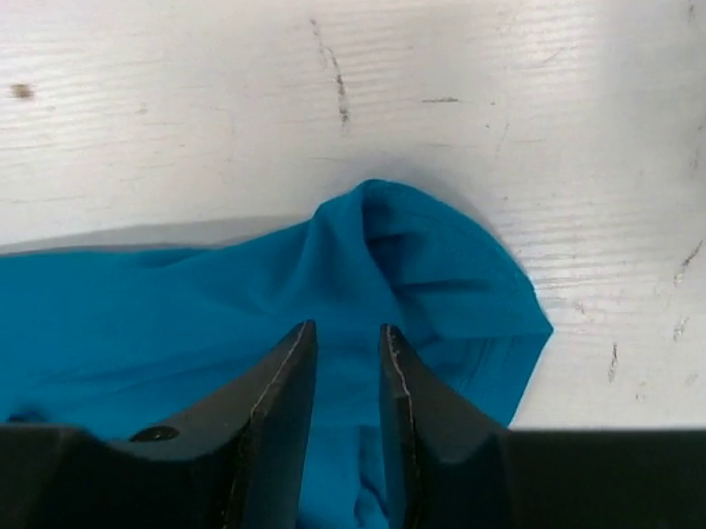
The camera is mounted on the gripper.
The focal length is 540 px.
[INFO] the cloth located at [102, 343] distance (gripper tips): 111 mm
